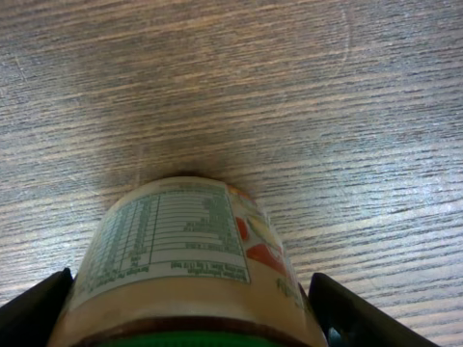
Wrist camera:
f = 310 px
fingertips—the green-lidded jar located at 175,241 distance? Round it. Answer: 3 centimeters from the fingertips.
